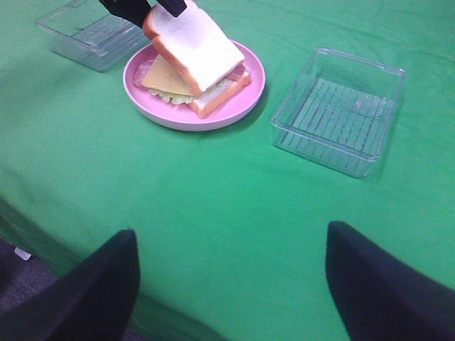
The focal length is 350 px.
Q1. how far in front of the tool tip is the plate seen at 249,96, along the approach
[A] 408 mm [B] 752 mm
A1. A

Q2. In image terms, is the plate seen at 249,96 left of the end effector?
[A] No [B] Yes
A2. A

